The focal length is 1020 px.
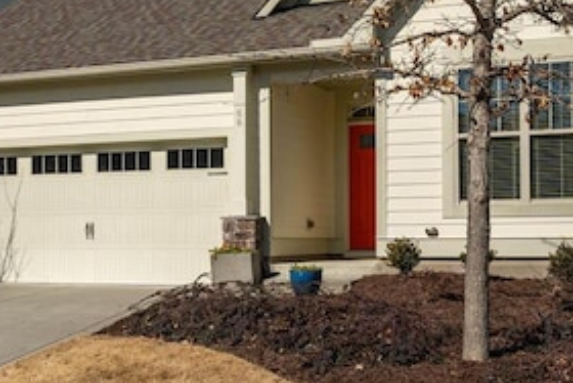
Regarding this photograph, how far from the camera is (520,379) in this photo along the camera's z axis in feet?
27.2

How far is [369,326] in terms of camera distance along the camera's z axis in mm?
9705

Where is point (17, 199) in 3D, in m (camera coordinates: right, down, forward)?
(-4.44, 0.13, 16.94)

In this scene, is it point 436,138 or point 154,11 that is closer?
point 436,138

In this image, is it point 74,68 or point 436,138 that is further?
point 74,68

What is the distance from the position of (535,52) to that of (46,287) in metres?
8.10

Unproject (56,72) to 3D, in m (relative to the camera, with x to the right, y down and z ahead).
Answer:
(-3.60, -1.86, 15.96)

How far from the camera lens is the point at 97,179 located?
53.6 ft

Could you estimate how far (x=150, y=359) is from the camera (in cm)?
971

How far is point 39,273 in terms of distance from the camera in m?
16.7

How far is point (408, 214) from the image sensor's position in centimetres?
1356

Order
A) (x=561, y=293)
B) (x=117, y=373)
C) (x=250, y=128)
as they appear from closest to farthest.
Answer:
(x=117, y=373)
(x=561, y=293)
(x=250, y=128)

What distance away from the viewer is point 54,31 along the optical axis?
17648mm

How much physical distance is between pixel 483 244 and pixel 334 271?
5.06 metres

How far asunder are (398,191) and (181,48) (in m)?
4.16

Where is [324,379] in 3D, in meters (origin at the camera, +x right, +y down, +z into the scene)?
(0.33, 1.61, 8.85)

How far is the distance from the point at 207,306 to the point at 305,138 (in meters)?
5.45

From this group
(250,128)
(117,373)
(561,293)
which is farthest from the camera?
(250,128)

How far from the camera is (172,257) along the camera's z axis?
1564 centimetres

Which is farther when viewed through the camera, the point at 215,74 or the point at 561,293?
the point at 215,74

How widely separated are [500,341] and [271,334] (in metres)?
2.18

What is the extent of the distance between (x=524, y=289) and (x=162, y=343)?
4.36 meters

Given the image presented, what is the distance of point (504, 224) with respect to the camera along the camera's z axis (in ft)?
42.5
